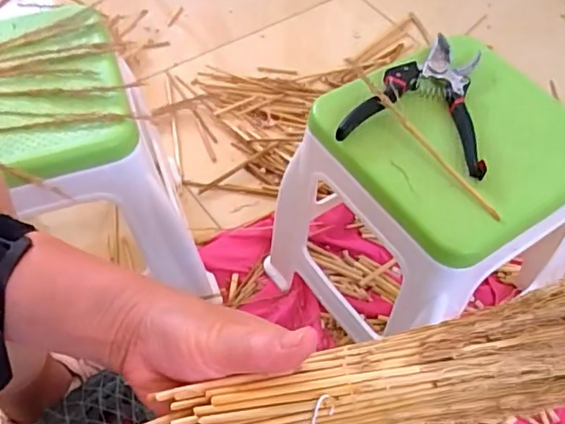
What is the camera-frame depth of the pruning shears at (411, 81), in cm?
55.5
